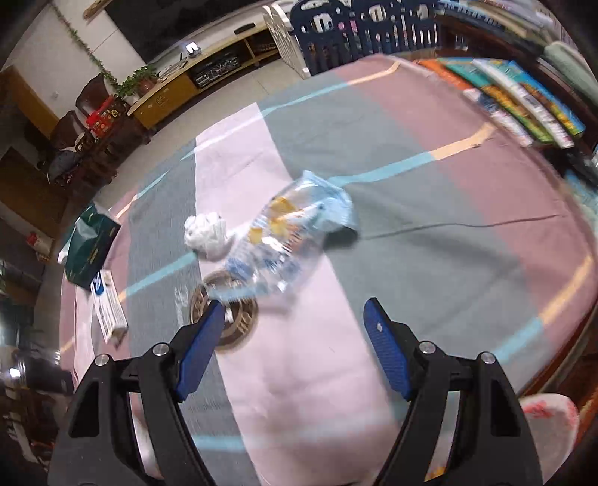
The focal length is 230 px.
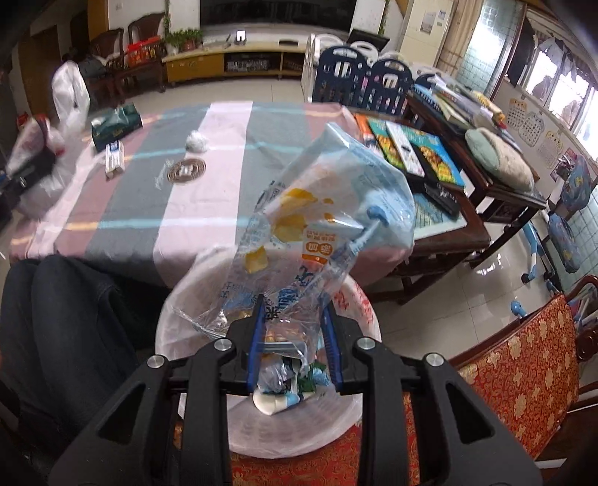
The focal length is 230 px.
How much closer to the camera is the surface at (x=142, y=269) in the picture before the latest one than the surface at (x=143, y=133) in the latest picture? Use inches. 8.0 in.
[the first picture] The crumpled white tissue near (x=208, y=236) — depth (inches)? 8.8 in.
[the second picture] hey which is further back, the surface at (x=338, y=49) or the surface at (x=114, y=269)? The surface at (x=338, y=49).
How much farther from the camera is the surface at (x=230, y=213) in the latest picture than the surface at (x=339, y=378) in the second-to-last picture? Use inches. 8.1 in.
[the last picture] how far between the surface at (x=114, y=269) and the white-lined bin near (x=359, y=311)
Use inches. 15.6 in.
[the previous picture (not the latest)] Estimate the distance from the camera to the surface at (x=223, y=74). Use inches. 62.6 in.
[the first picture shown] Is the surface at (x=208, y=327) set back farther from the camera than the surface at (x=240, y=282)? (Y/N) N.
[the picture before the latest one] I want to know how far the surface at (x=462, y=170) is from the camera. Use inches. 7.4 in.
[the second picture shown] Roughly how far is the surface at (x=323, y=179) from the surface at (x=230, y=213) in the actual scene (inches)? 11.3 in.
